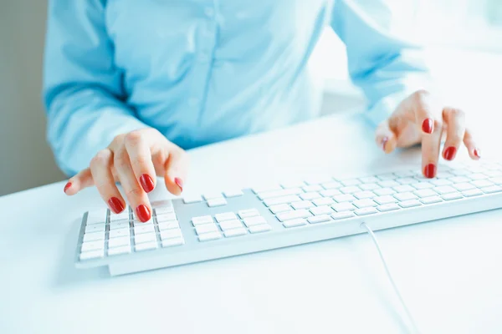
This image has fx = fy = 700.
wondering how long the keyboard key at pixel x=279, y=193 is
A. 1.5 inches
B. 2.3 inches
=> A.
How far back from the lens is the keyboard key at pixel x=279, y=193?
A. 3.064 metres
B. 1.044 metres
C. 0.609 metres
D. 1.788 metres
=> C.
